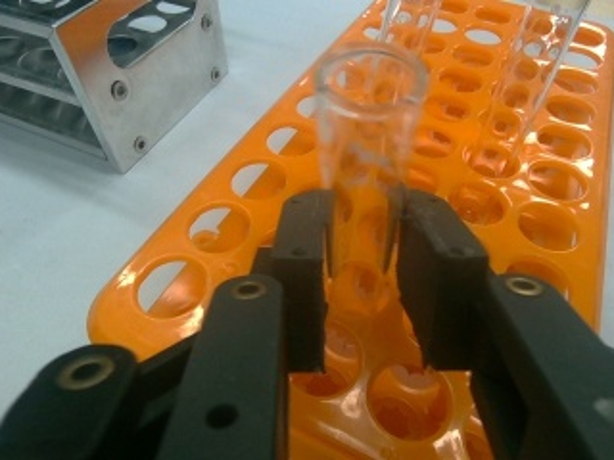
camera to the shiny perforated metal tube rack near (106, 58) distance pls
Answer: Approx. 178 millimeters
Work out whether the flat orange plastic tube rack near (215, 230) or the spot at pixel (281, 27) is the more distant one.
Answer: The spot at pixel (281, 27)
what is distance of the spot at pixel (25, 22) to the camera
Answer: Approx. 158 millimeters
